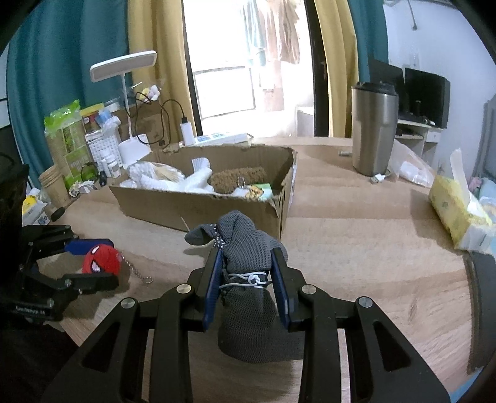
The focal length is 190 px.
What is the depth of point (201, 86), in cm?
200.0
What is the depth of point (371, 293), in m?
0.133
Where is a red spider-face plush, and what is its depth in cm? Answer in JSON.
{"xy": [102, 258], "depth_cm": 13.5}
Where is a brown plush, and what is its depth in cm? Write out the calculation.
Pixel: (224, 181)
Edges: (212, 186), (264, 170)
Span in the image = √((264 − 212)² + (186 − 170)²) = 54 px
Actual span ≈ 7.2 cm
Depth = focal length × actual span / span in the image = 190 × 7.2 / 54 = 25.3 cm
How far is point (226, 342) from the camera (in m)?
0.081
